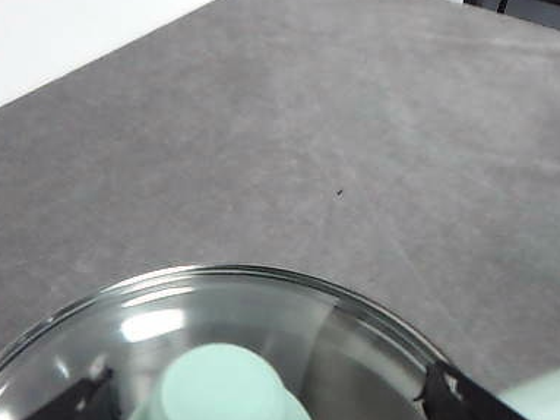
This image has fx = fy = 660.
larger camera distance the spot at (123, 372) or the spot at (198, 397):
The spot at (123, 372).
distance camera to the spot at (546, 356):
386 mm.
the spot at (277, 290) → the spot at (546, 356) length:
229 mm.
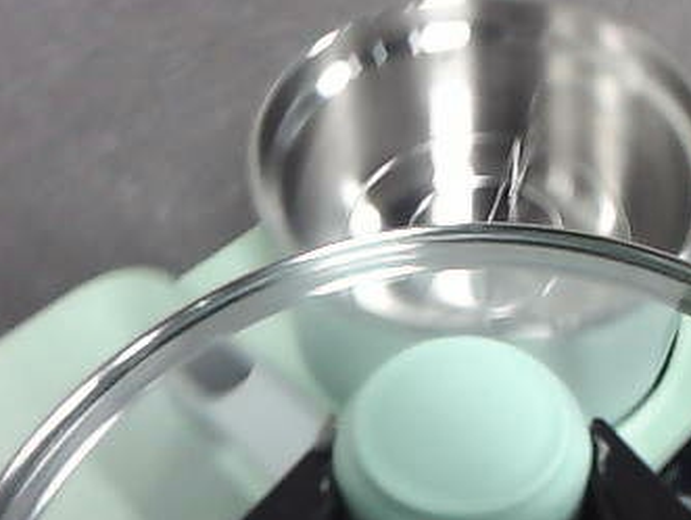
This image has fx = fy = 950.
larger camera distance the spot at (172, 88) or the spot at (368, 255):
The spot at (172, 88).
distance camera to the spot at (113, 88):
557 mm.
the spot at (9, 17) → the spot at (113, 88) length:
102 mm.
